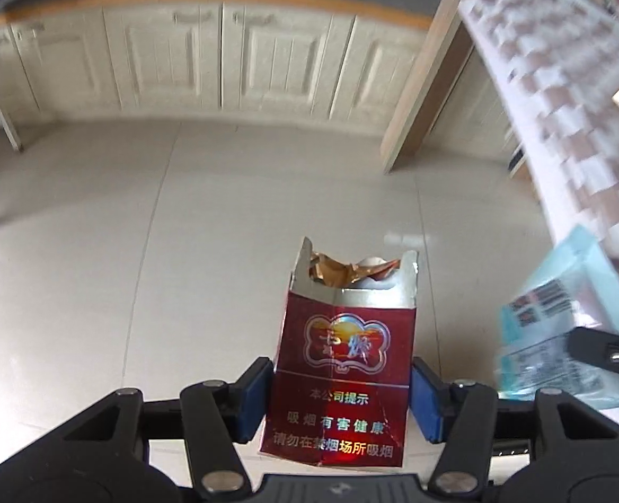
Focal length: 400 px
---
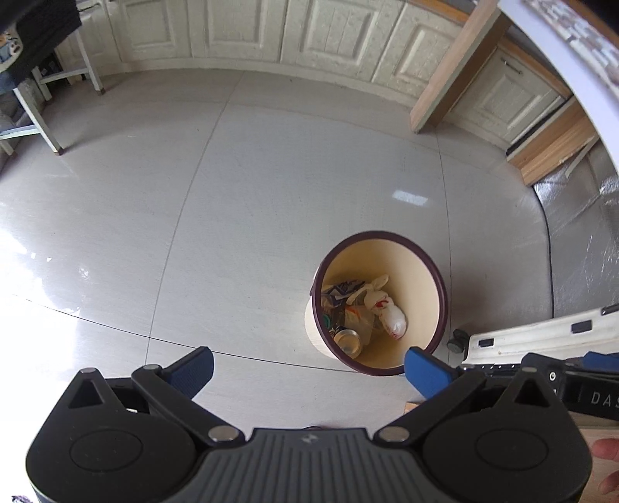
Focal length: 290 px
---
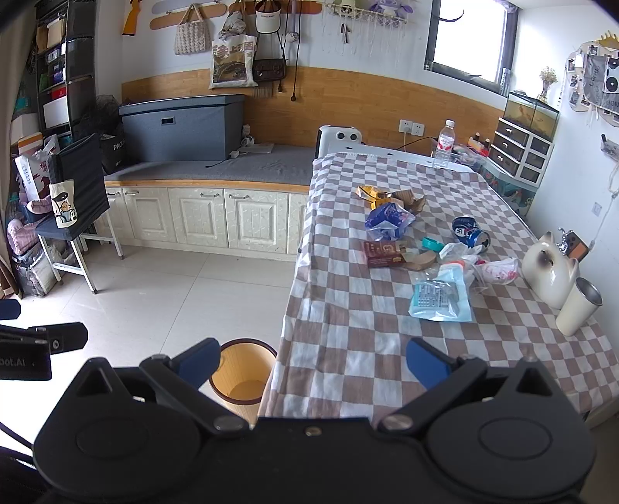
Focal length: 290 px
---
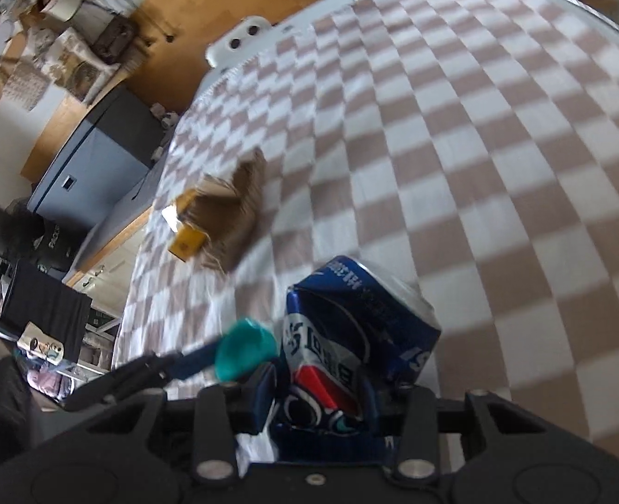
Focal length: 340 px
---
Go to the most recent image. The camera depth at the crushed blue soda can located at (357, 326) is 115 millimeters.
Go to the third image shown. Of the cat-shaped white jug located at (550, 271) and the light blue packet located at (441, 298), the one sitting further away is the cat-shaped white jug.
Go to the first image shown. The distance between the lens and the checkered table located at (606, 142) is 322 millimeters.
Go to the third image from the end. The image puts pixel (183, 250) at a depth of 684 millimeters.
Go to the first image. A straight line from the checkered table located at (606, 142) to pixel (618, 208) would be 93 millimeters long.
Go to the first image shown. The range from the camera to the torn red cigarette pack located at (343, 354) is 135 millimeters.
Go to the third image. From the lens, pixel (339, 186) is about 795 millimeters away.
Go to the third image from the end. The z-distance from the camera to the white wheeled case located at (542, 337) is 421 millimeters.
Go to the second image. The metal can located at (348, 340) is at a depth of 582 millimeters.
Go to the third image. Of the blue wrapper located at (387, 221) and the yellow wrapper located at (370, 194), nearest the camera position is the blue wrapper.
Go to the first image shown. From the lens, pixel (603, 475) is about 47 millimeters away.
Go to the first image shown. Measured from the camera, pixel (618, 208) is 280 millimeters away.
